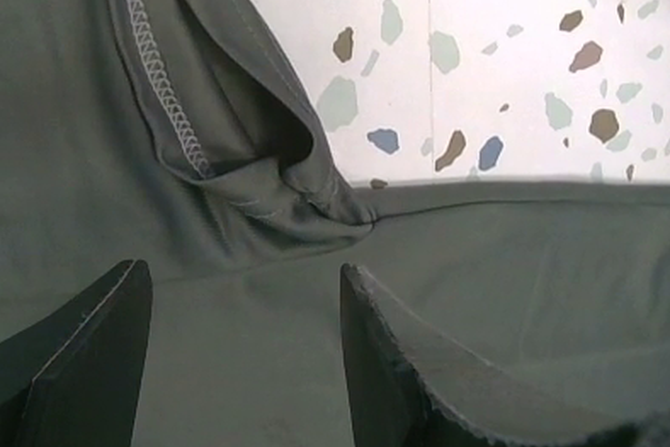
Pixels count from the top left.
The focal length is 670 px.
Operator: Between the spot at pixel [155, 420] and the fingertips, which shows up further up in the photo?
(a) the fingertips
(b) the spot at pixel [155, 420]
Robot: (a) the fingertips
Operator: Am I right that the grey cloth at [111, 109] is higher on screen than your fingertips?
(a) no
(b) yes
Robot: (b) yes
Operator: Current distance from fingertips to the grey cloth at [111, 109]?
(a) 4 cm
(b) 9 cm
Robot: (b) 9 cm
